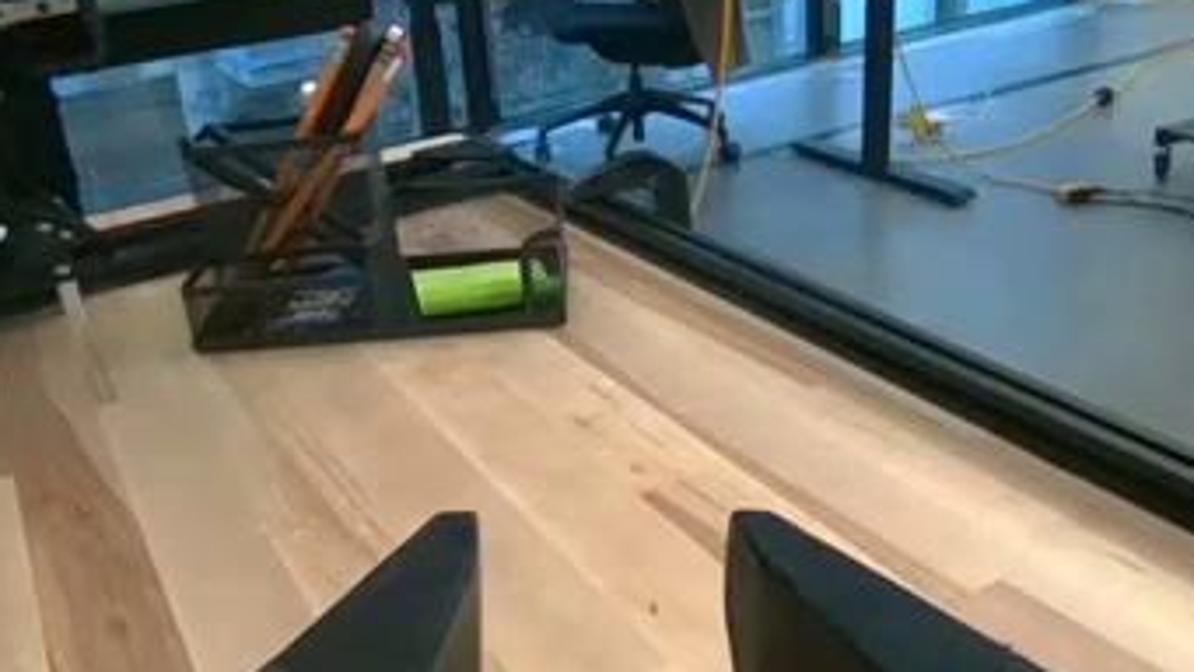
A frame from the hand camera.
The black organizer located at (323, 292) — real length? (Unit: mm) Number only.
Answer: 226
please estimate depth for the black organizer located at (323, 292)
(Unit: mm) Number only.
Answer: 615
